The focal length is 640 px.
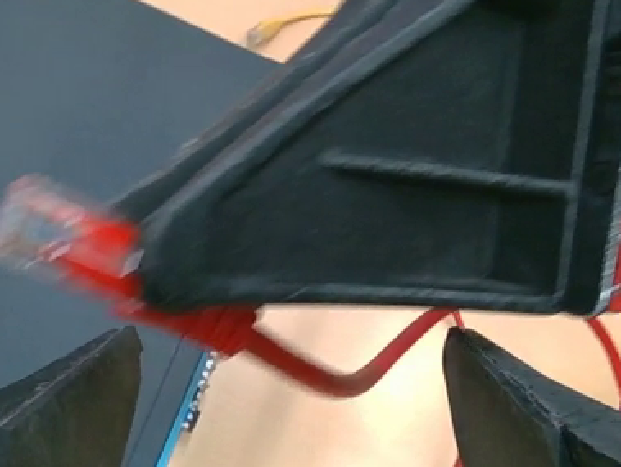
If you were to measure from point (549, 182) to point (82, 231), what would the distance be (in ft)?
0.29

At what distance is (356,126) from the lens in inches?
4.48

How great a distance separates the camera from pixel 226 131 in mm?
110

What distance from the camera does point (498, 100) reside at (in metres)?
0.13

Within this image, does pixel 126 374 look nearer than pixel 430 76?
No

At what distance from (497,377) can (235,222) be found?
0.171 feet

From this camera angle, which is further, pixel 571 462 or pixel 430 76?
pixel 430 76

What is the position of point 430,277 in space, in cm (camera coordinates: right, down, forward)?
(2.4, 0.9, 12.7)

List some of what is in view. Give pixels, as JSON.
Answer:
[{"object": "red clear-tipped plug", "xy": [49, 231]}]

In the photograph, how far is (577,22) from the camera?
12.4 centimetres

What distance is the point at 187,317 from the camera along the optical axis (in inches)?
4.13

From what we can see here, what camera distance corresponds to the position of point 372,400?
472mm

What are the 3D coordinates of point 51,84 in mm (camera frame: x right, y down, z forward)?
(-187, -107, 470)

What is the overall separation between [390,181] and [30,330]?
0.34 m

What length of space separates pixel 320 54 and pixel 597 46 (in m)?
0.05

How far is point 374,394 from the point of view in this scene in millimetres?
474

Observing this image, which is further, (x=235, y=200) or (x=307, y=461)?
(x=307, y=461)

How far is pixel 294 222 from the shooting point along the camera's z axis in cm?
11.0
